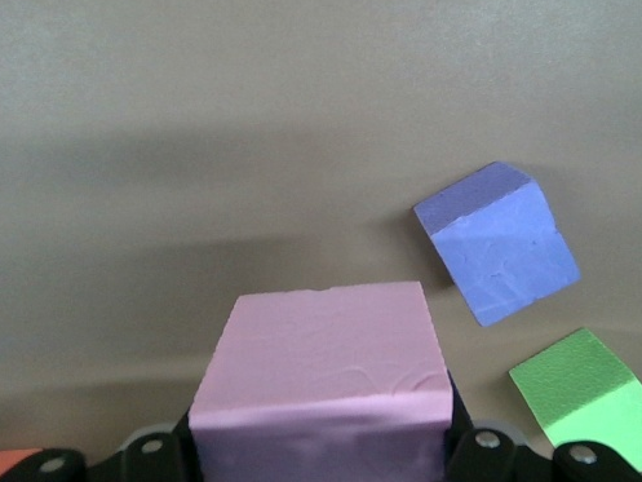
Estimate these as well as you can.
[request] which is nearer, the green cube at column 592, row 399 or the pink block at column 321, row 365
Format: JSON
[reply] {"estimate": "pink block"}
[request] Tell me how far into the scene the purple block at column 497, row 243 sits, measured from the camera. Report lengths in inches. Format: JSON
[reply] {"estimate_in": 9.7}
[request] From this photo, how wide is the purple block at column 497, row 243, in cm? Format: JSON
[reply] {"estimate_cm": 5.9}
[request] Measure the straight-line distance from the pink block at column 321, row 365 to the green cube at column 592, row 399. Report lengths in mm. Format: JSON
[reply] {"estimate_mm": 214}
